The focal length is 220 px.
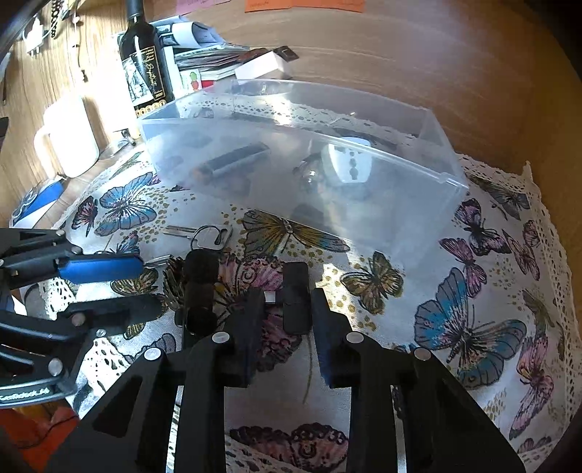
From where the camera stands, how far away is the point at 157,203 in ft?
0.596

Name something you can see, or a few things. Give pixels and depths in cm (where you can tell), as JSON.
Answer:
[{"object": "wine bottle", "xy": [146, 69]}, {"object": "white plug adapter", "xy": [347, 164], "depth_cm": 10.8}, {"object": "white mug", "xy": [71, 136]}, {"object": "clear plastic box", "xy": [393, 204]}, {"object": "butterfly-print cloth", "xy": [469, 320], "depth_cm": 10.8}, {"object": "small black block", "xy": [297, 297], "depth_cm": 11.9}]

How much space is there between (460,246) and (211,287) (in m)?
0.190

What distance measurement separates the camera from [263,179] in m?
0.145

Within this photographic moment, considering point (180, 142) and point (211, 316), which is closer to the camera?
point (211, 316)

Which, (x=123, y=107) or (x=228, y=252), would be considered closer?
(x=228, y=252)

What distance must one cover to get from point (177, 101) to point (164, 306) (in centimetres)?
20.1

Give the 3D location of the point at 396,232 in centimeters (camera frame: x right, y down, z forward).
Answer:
(6.9, -0.5, 12.7)

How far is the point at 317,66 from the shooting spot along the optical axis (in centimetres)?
29.2

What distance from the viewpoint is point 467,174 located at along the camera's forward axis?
223 millimetres

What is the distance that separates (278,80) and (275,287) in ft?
0.771

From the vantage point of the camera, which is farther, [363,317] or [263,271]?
[263,271]

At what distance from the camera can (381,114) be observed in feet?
0.666

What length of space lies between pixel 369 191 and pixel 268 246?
74 millimetres

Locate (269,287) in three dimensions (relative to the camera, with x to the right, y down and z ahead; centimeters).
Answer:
(-0.9, 2.8, 13.2)

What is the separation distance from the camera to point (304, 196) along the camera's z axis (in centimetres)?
14.1

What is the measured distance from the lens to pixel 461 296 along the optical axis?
120mm

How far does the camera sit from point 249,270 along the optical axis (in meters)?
0.140
